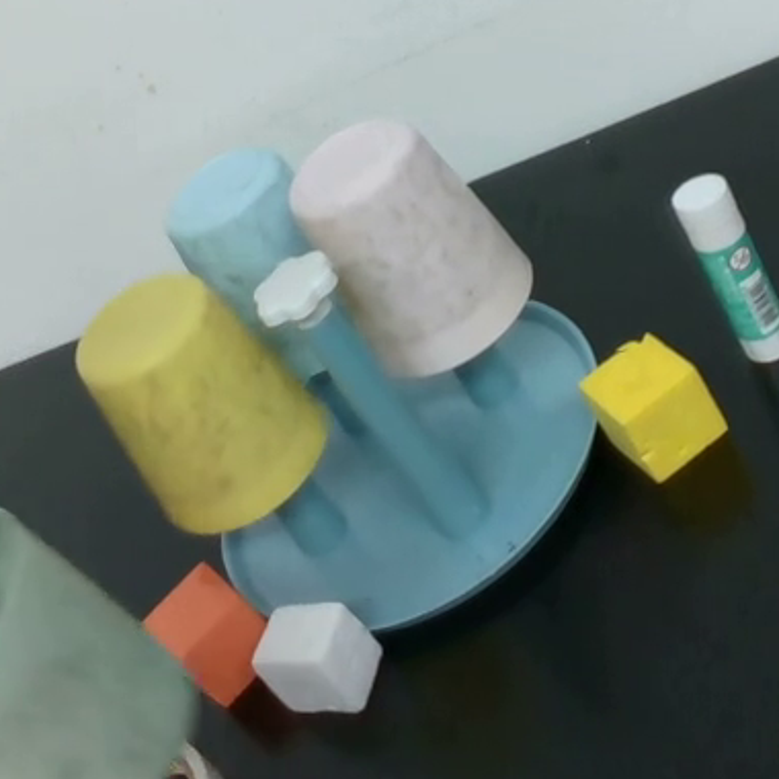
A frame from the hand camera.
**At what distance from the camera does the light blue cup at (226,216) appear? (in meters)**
It's about 0.42 m away.

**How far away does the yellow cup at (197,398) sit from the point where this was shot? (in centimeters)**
It's roughly 36 cm from the lens.

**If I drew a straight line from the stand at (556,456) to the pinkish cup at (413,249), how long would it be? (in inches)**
It comes to 4 in.

